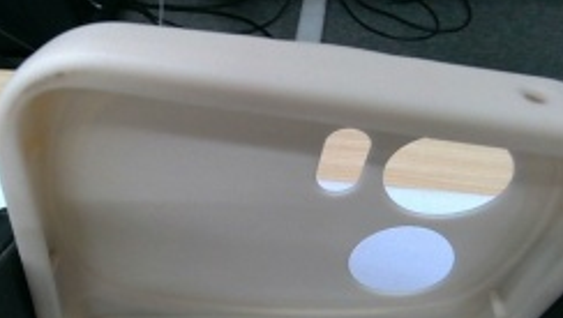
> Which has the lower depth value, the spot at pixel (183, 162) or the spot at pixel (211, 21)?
The spot at pixel (183, 162).
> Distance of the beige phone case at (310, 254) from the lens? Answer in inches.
Roughly 3.1 inches.
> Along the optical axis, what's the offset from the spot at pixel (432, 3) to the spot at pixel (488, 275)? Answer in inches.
Roughly -52.6 inches.
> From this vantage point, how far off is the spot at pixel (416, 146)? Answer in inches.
Roughly 12.2 inches.
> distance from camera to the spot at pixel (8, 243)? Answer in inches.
Roughly 2.8 inches.
